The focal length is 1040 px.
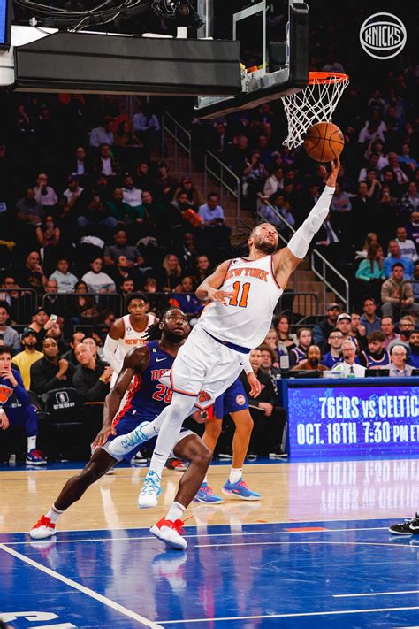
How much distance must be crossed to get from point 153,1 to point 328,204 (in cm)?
222

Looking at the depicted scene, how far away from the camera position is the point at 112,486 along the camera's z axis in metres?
10.4

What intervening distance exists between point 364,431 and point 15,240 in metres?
6.33

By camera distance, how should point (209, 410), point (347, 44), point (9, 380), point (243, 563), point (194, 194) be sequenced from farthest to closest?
point (347, 44) > point (194, 194) > point (9, 380) > point (209, 410) > point (243, 563)

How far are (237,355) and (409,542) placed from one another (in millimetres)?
1808

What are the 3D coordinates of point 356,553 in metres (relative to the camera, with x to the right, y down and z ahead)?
(0.99, 1.60, 6.94)

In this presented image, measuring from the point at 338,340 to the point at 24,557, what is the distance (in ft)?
26.4

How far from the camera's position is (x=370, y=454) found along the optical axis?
13156 mm

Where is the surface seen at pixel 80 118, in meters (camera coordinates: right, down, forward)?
(-2.28, -3.47, 18.33)

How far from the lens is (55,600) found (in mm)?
5512

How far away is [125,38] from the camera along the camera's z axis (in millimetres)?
7246

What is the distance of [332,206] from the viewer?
19.5 meters

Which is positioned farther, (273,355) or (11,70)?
(273,355)

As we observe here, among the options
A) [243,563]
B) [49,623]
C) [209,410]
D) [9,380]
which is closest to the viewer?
[49,623]

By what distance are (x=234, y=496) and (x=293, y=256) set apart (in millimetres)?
3254

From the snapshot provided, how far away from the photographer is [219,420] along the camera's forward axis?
978 cm

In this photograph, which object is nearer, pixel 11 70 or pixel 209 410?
pixel 11 70

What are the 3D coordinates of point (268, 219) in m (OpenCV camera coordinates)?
(1.10, -1.77, 19.34)

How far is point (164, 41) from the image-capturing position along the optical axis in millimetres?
7344

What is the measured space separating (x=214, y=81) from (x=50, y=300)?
803 centimetres

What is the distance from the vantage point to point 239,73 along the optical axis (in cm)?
753

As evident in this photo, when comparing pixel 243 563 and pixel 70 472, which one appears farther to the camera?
pixel 70 472

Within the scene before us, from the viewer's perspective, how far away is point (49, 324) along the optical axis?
13.3 meters
